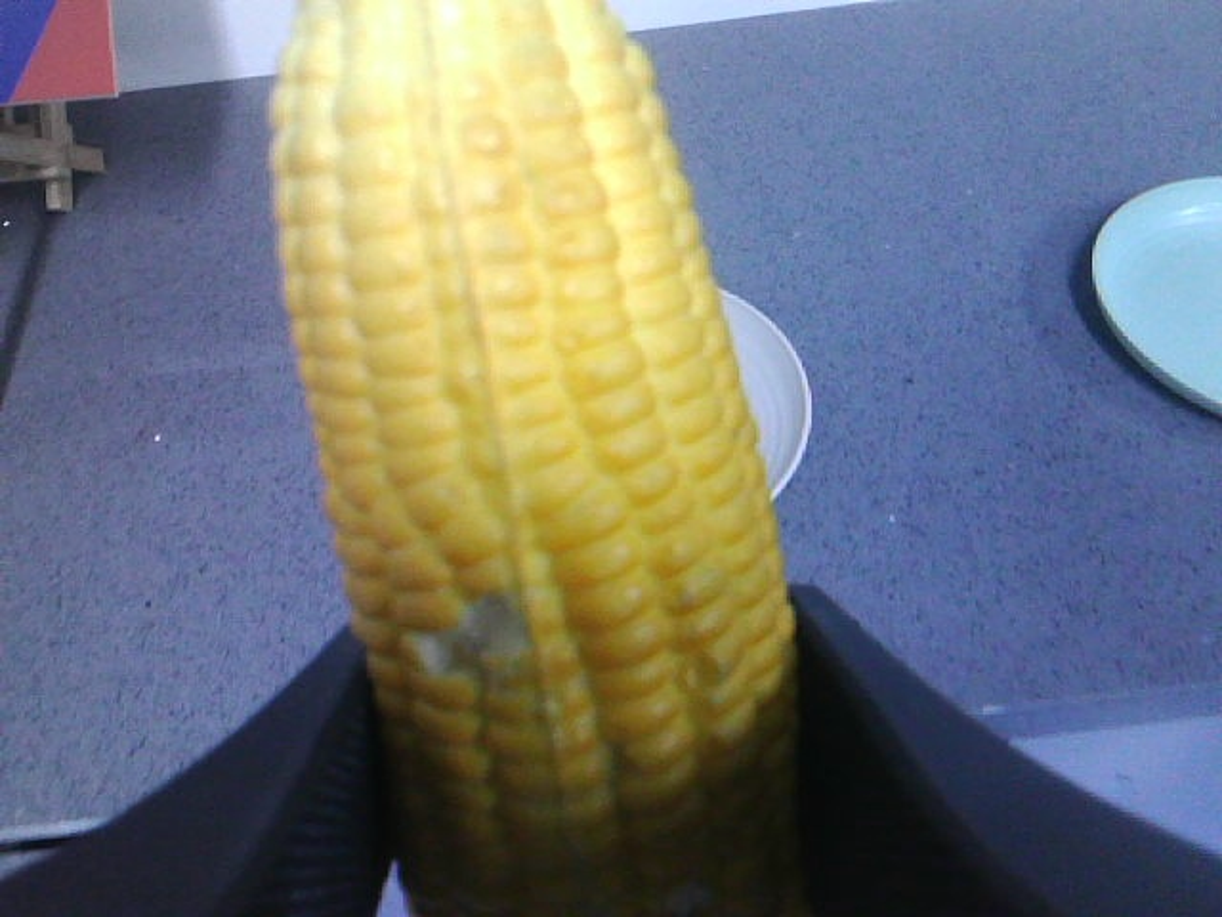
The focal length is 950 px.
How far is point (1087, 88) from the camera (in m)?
0.70
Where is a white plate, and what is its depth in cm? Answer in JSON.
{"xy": [1159, 243], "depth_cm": 58.2}
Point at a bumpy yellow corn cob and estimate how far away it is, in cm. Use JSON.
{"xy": [548, 505], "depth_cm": 8.8}
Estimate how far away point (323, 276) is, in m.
0.09
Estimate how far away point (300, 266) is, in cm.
9.1
